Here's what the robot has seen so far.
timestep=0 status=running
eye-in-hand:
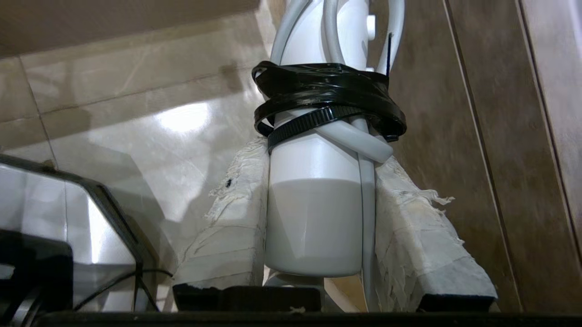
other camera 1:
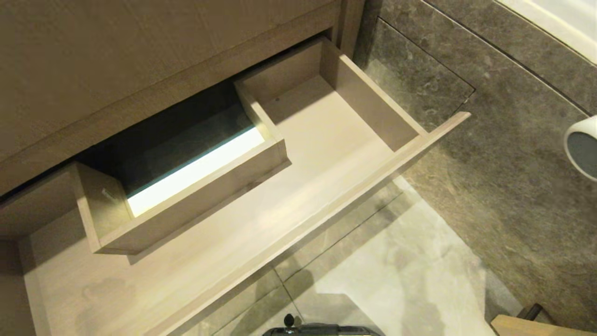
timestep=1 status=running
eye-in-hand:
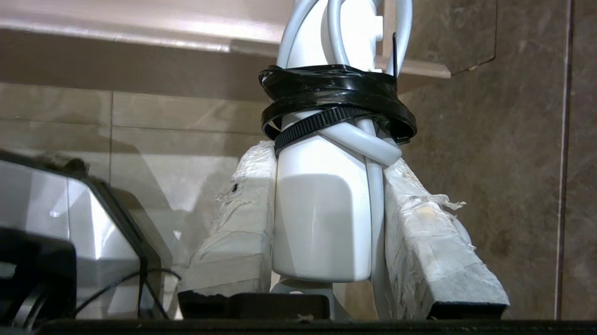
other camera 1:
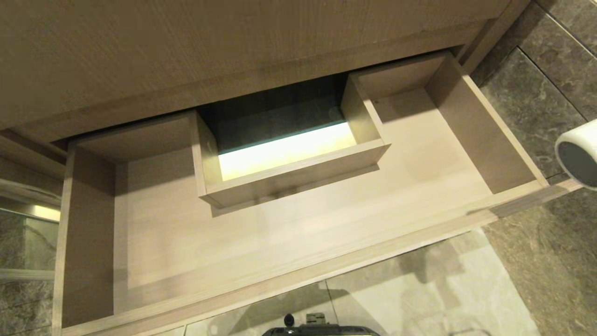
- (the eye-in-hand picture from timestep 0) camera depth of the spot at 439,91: 38.3 centimeters
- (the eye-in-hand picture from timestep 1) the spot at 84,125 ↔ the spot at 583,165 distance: 82.3 centimeters
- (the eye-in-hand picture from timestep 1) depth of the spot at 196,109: 70.5 centimeters
